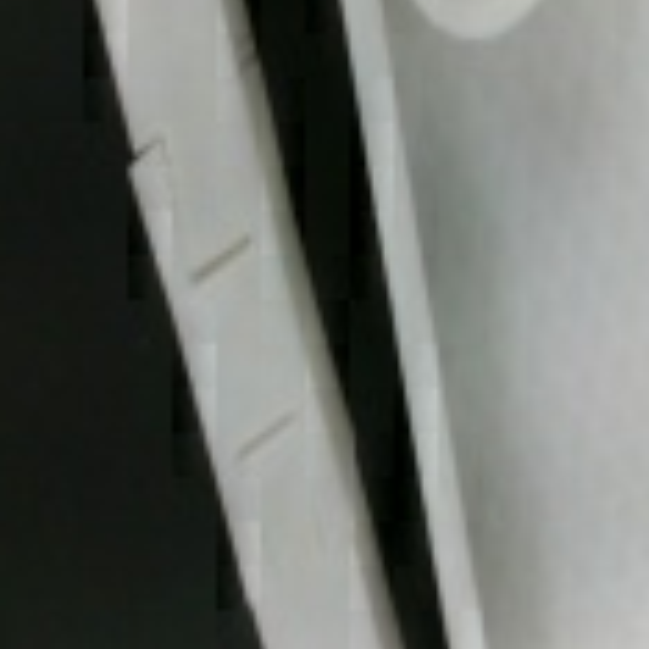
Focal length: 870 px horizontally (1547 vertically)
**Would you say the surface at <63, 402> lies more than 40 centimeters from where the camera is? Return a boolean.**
False

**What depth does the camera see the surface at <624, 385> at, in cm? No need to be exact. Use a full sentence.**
The depth of the surface at <624, 385> is 18 centimeters.

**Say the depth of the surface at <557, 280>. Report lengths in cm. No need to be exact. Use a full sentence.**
The range from the camera to the surface at <557, 280> is 18 centimeters.

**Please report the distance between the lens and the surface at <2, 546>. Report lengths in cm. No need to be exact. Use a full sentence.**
The distance from the camera to the surface at <2, 546> is 19 centimeters.

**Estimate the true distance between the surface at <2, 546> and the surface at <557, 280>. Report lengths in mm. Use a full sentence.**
The vector from the surface at <2, 546> to the surface at <557, 280> has a length of 121 millimeters.

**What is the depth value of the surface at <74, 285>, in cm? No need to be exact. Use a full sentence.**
The estimated depth of the surface at <74, 285> from the camera is 18 centimeters.

